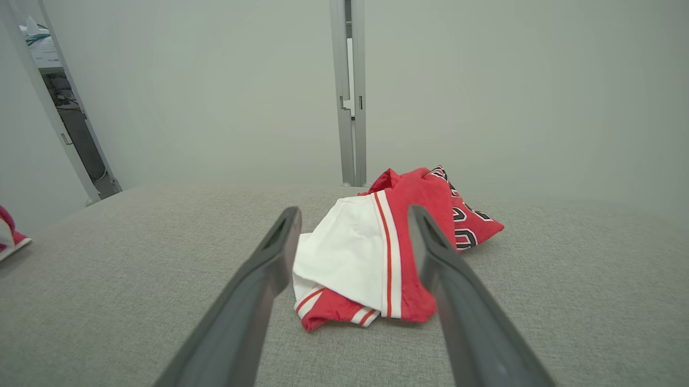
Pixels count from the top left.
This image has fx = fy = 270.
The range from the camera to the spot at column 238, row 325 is 2.5 inches.
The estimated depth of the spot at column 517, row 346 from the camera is 2.2 inches.
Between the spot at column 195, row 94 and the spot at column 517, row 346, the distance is 38.1 inches.
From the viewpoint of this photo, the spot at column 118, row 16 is 29.7 inches away.
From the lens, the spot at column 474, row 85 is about 25.1 inches away.
